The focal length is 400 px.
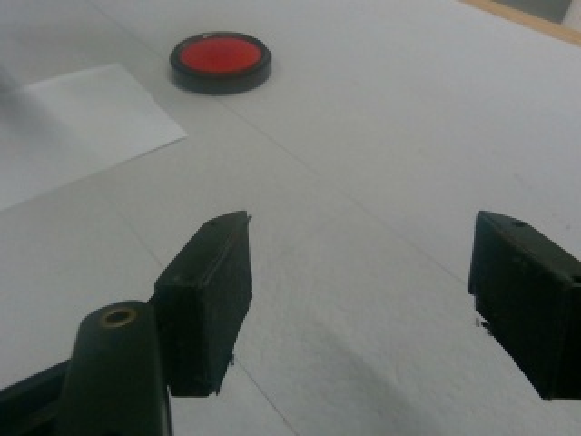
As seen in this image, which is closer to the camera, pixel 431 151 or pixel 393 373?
pixel 393 373

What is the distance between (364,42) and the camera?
0.322 meters

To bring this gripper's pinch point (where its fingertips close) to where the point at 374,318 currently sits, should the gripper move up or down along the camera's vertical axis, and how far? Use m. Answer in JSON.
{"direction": "down", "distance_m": 0.034}

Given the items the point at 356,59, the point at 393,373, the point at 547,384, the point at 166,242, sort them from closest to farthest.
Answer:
the point at 547,384, the point at 393,373, the point at 166,242, the point at 356,59

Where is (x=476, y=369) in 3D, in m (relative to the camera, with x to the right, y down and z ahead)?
(0.069, 0.057, 0.141)

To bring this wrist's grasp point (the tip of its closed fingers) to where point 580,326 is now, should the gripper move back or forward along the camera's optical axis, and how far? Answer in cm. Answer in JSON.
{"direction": "back", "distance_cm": 4.8}

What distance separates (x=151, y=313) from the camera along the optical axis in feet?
0.223

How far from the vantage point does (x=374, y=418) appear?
0.429 feet

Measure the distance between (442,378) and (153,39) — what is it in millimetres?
314

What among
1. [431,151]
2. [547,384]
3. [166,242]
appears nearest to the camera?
[547,384]

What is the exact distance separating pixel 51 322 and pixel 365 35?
1.001 feet

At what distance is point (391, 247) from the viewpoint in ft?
0.587

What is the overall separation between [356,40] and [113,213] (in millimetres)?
240

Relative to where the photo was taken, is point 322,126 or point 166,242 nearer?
point 166,242

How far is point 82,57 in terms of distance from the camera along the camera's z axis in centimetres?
29.8

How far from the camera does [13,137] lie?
235 mm

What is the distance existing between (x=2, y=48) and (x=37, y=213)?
0.186 m

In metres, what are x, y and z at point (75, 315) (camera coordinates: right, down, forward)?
(-0.082, 0.038, 0.160)

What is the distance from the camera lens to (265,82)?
27.7cm

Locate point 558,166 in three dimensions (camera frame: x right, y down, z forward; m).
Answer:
(0.158, -0.030, 0.218)

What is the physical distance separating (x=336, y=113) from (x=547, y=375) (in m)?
0.209

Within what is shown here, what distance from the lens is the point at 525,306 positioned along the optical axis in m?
0.074

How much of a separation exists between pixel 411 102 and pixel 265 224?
144 mm

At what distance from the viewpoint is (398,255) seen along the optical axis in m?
0.176

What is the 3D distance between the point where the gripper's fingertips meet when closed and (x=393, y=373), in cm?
6.1

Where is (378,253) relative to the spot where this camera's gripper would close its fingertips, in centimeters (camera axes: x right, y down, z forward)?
(2.1, 1.0, 6.6)

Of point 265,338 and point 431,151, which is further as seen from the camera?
point 431,151
